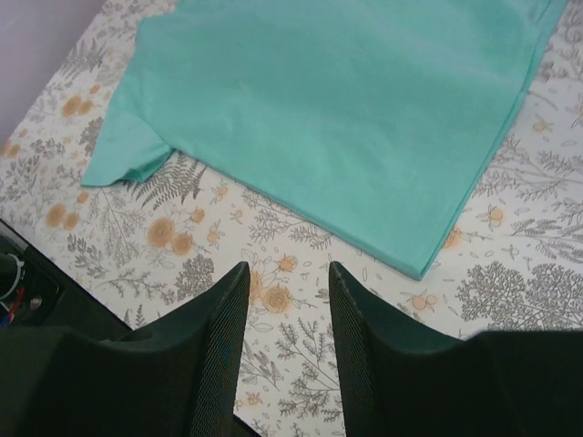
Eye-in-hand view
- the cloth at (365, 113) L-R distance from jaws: right 0.085 meters
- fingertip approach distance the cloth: 0.278 meters
